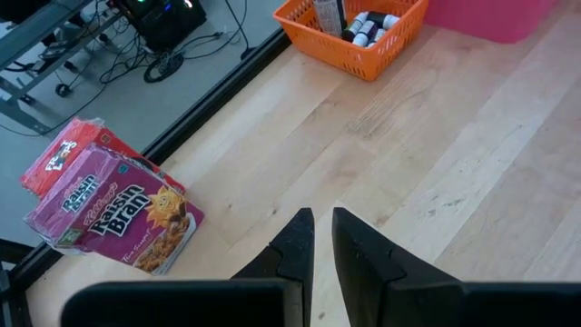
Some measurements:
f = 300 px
If the camera pans right, does the Raisin Bran box at pixel x=83, y=133 leave the frame later or earlier than whatever is at the centre right now? Return JSON.
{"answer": "earlier"}
To keep a napkin apart from the pink Raisin Bran carton at pixel x=112, y=213, which side of the photo, left or right, should it be placed on? Return JSON.
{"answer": "right"}
